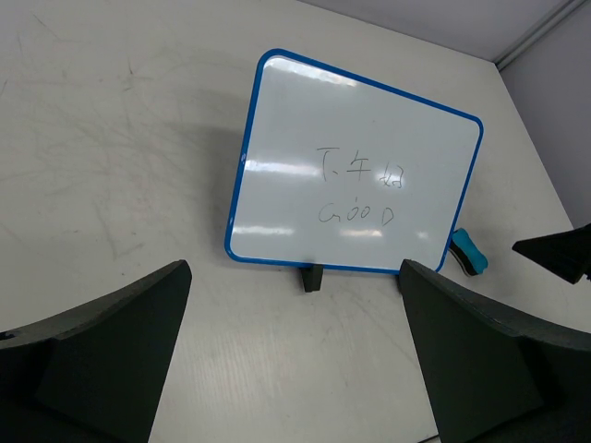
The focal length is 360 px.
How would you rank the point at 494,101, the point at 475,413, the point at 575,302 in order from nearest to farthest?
the point at 475,413 → the point at 575,302 → the point at 494,101

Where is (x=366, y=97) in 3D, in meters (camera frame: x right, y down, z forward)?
(0.072, -0.136, 0.379)

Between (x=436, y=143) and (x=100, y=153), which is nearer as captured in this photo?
(x=100, y=153)

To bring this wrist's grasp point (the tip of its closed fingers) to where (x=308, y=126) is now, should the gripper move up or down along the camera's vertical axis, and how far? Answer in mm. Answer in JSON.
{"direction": "up", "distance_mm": 118}

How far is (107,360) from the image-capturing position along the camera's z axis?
0.087m

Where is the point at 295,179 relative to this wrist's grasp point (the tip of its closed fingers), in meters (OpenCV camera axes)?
(0.000, -0.067, 0.227)

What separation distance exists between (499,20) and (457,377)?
0.958 meters

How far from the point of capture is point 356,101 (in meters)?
0.377

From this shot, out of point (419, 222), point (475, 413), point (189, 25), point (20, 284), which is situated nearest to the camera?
point (475, 413)

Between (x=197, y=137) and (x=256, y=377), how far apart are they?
0.930 ft

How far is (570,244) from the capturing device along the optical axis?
0.421m

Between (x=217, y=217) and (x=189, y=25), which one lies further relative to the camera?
(x=189, y=25)

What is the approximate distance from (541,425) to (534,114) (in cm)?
102.5

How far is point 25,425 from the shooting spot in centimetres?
6.5

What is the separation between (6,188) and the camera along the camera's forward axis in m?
0.335

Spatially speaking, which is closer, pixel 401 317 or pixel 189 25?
pixel 401 317

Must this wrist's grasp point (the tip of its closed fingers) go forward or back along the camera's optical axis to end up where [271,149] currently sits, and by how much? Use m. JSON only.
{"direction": "forward", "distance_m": 0.209}

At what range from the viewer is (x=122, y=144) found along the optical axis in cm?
39.9

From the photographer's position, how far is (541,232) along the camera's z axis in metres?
0.699

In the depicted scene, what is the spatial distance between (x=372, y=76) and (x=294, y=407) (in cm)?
55.5

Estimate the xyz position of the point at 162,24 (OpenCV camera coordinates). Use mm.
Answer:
(-187, -280, 495)

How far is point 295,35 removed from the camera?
1.988 ft

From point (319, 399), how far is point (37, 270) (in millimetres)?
300

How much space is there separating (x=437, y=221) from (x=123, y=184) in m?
0.375

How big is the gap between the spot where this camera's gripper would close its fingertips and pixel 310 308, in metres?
0.280

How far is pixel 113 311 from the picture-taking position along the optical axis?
0.091m

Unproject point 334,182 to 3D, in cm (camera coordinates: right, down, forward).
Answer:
(4.0, -4.9, 39.4)
